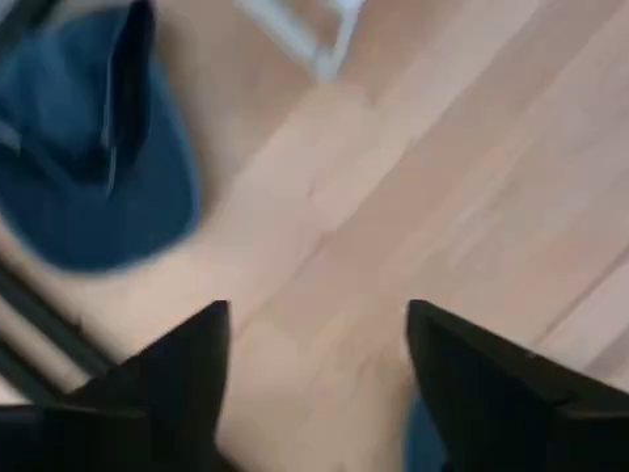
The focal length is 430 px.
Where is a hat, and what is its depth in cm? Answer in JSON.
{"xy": [66, 130], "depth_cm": 33.4}
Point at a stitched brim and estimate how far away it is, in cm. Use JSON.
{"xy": [92, 235], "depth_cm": 34.5}
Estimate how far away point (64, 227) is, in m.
0.34
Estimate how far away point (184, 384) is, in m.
0.07
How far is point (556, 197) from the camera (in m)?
0.35
